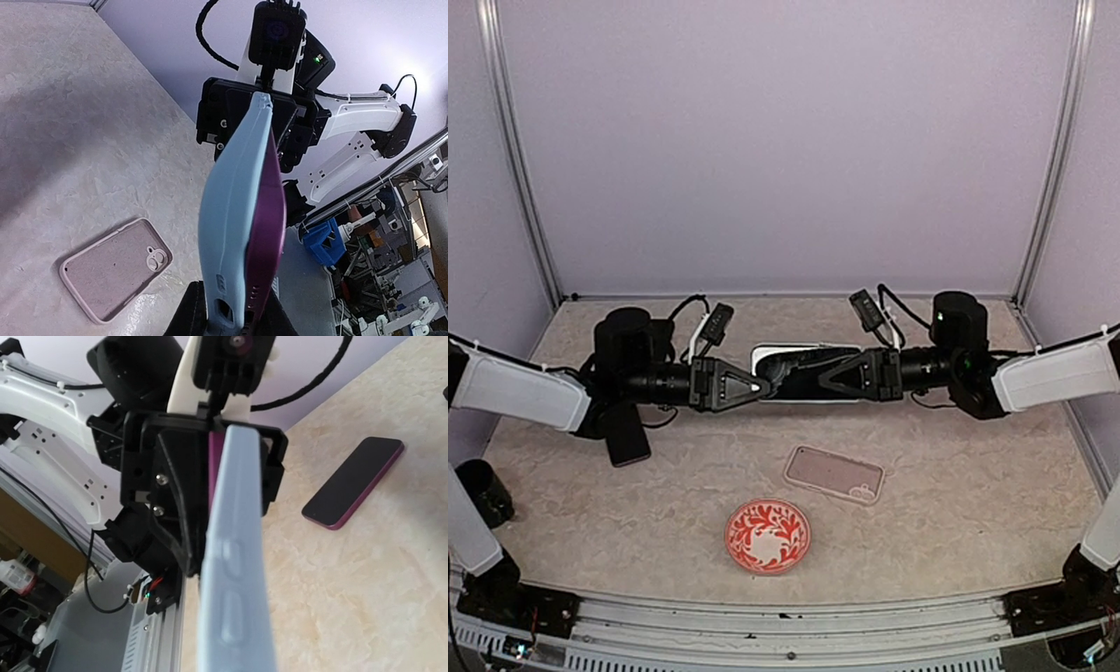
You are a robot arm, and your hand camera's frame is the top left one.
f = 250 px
Figure out the distance from the fingertips to the light blue phone case seen at (231, 210). -> about 54 millimeters
Determine the displacement, expressed in the gripper frame, that brings the fingertips to the purple phone seen at (269, 210). -> right: 10 millimeters, up: 52 millimeters, back: 14 millimeters
